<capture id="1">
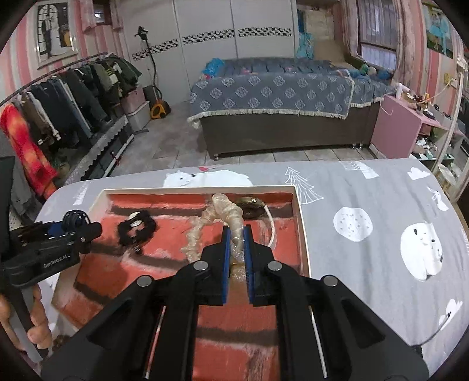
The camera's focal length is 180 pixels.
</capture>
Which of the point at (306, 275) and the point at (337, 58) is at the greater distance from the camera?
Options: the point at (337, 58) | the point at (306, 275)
the point at (337, 58)
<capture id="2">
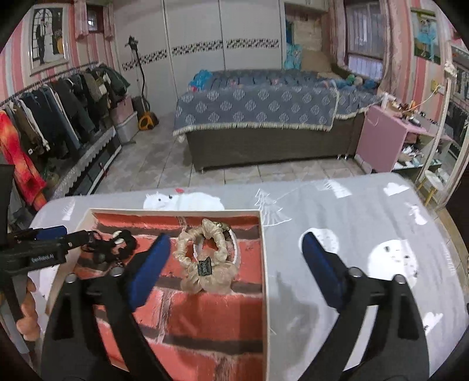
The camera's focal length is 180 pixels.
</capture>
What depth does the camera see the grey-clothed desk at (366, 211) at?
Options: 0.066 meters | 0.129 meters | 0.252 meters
0.252 meters
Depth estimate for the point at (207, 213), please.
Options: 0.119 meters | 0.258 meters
0.258 meters
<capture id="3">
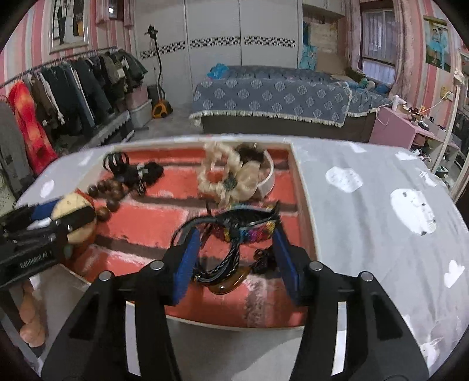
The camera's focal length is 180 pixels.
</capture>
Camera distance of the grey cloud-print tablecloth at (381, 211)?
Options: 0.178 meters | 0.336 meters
0.178 meters
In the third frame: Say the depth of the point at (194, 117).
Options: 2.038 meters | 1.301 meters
1.301 meters
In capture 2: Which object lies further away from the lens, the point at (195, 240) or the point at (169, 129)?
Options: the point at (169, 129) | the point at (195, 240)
the point at (169, 129)
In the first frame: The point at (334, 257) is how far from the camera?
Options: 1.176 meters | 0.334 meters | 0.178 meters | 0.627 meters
0.178 meters
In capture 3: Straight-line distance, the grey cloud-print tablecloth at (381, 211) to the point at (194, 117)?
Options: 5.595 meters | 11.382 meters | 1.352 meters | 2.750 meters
1.352 meters
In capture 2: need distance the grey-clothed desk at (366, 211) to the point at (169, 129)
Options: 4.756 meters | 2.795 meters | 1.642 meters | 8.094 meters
2.795 meters
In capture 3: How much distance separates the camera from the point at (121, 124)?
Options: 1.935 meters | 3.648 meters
1.935 meters
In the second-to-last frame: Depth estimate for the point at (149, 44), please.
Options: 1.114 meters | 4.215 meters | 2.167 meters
2.167 meters
